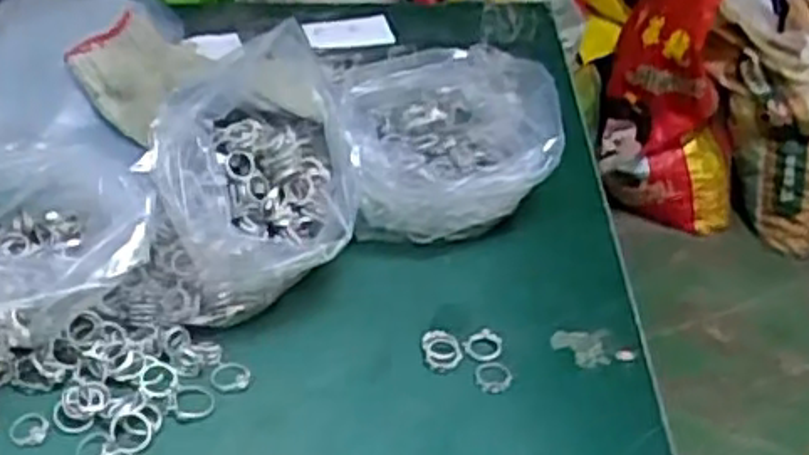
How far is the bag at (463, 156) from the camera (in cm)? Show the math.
Opposite edges: (344, 138), (565, 139)
Physical span ≈ 15.1 cm
Span in the image = √((565 − 344)² + (139 − 138)²) = 221 px
Focal length ≈ 940 px
Depth = focal length × physical span / span in the image = 940 × 15.1 / 221 = 64.2 cm
